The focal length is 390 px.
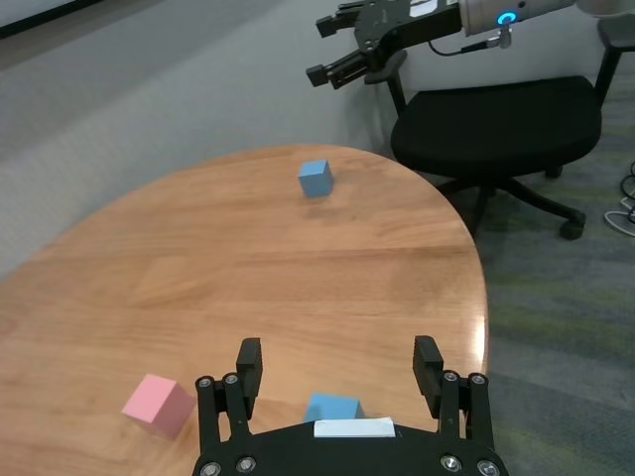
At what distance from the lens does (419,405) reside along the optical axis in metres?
0.24

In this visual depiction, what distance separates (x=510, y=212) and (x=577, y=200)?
0.728ft

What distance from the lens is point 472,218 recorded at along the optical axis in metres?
1.31

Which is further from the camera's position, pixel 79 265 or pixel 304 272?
pixel 79 265

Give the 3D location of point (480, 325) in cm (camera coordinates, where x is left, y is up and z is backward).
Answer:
(-11.7, -5.8, -27.0)

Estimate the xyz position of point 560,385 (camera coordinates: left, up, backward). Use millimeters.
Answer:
(-593, -344, -925)

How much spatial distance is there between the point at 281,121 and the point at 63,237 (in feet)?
1.90

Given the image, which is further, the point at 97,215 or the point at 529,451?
the point at 529,451

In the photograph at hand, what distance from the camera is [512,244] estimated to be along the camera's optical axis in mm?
1284

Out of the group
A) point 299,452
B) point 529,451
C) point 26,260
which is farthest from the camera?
point 529,451

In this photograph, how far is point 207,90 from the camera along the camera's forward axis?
2.528 ft

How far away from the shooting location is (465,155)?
1007 mm

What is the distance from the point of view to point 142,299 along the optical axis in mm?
401

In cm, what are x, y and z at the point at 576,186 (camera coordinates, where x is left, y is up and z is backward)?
(-95.9, 20.0, -140.0)

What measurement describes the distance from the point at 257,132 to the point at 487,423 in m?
0.86

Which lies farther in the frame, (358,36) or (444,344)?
(358,36)

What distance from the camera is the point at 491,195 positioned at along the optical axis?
4.455ft

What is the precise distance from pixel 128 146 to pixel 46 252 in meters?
0.21

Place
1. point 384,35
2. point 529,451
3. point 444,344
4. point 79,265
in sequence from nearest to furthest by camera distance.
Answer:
point 444,344
point 384,35
point 79,265
point 529,451

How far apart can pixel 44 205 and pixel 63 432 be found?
37.4cm

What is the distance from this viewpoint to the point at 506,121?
1061 mm

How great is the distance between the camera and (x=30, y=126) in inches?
20.72

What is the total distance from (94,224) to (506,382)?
0.97 m
